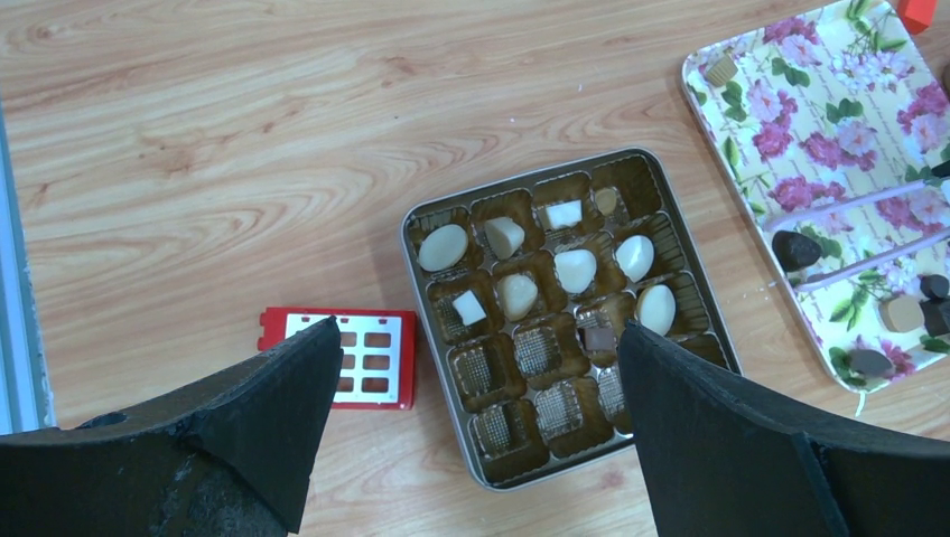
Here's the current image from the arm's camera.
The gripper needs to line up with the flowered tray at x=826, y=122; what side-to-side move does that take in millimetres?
right 290mm
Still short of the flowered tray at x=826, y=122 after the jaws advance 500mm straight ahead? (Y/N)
N
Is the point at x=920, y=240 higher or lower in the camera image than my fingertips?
higher
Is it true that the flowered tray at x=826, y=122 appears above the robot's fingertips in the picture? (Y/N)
Y
